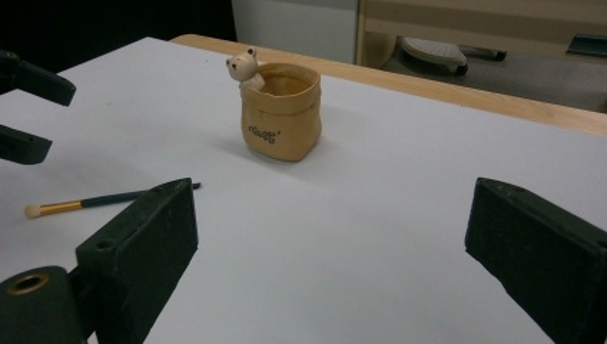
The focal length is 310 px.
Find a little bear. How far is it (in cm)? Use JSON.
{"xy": [241, 63], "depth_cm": 27.2}
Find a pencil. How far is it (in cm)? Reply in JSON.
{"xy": [36, 211], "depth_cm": 27.8}
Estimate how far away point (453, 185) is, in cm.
28.7
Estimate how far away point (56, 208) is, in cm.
28.0
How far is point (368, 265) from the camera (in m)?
0.229
